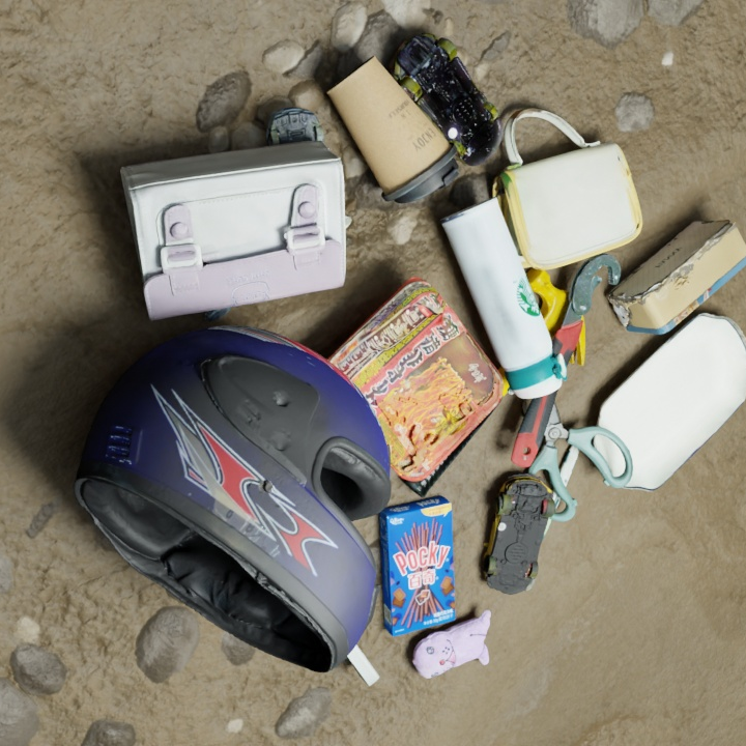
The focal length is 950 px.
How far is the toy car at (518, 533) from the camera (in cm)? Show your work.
Edges: (533, 474), (501, 593)
Actual size across the view ≈ 15.1 cm
Size in pixels = √((533 - 501)² + (593 - 474)²) = 123 px
Distance = focal length · actual size / size in pixels = 950 · 15.1 / 123 = 116.6 cm
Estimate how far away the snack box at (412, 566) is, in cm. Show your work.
Edges: (417, 500), (421, 630)
Actual size across the view ≈ 15.5 cm
Size in pixels = √((421 - 417)² + (630 - 500)²) = 130 px
Distance = focal length · actual size / size in pixels = 950 · 15.5 / 130 = 113.3 cm
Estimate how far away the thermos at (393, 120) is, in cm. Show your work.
Edges: (360, 66), (431, 193)
Actual size across the view ≈ 14.9 cm
Size in pixels = √((431 - 360)² + (193 - 66)²) = 145 px
Distance = focal length · actual size / size in pixels = 950 · 14.9 / 145 = 97.6 cm
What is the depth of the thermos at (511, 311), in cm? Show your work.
Edges: (467, 209), (545, 396)
Actual size across the view ≈ 22.5 cm
Size in pixels = √((545 - 467)² + (396 - 209)²) = 203 px
Distance = focal length · actual size / size in pixels = 950 · 22.5 / 203 = 105.3 cm
